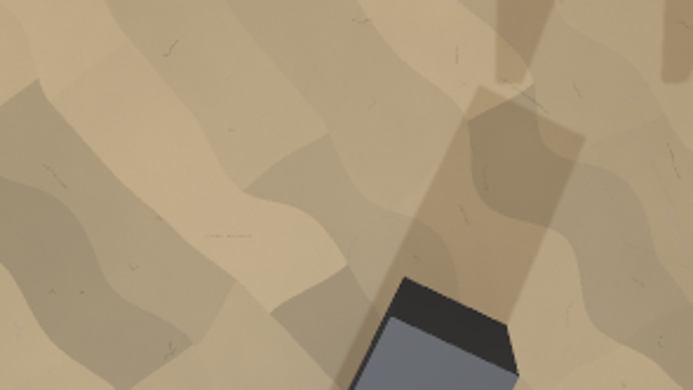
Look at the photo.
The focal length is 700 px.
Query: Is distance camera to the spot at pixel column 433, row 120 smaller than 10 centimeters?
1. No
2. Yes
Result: 1.
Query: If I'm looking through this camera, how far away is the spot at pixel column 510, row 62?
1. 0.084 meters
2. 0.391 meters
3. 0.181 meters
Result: 3.
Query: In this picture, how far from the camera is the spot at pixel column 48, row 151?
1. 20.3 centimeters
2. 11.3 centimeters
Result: 1.
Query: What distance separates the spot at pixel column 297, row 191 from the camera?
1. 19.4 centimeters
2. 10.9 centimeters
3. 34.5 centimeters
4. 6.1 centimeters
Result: 1.
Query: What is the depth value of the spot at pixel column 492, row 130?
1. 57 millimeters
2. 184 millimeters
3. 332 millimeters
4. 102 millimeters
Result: 2.
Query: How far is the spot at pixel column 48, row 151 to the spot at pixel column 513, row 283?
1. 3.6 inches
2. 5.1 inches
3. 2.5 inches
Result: 2.
